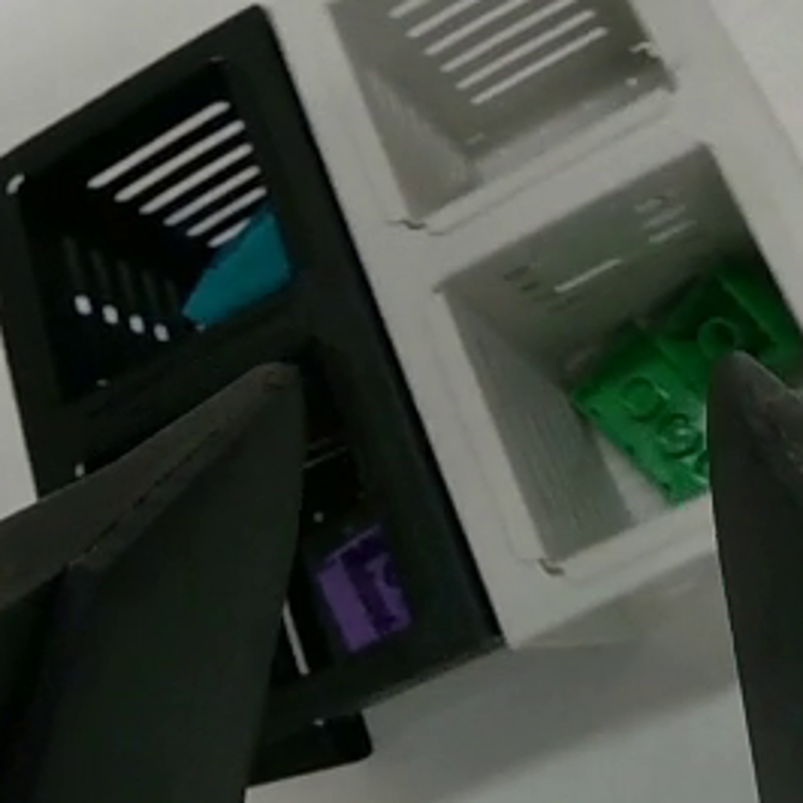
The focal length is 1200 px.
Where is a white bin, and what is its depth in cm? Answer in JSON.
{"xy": [496, 25], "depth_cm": 37.1}
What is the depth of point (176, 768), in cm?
9.6
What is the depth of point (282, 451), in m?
0.135
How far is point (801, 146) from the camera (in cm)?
41.2
